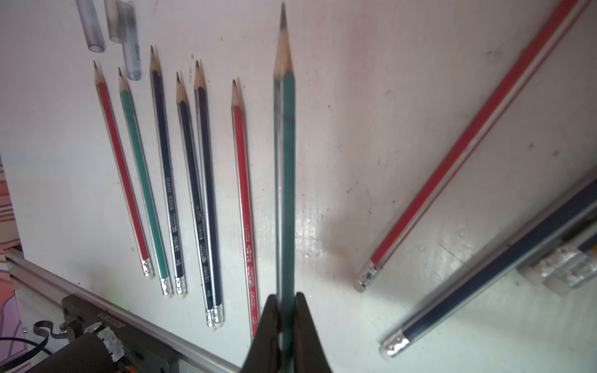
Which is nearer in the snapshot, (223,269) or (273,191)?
(273,191)

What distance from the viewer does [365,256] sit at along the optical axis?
0.389 feet

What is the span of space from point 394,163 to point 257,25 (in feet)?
0.35

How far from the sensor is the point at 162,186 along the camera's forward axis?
168mm

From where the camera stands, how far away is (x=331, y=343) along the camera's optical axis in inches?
5.31

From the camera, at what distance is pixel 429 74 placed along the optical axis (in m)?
0.10

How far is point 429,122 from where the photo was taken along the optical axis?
98mm

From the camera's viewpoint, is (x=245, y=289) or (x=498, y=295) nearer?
(x=498, y=295)

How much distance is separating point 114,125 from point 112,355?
219 mm

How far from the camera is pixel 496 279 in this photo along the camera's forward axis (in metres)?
0.09

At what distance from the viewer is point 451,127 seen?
0.311 feet

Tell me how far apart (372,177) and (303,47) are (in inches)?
2.98

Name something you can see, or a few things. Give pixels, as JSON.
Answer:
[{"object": "green pencil", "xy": [284, 161]}]

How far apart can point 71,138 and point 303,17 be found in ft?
0.86

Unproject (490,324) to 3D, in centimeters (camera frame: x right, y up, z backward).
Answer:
(9.7, -6.2, -10.0)

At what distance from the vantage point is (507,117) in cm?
8.7

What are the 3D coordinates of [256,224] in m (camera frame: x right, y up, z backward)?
(-0.022, -0.025, -0.144)

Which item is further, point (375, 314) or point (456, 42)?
point (375, 314)
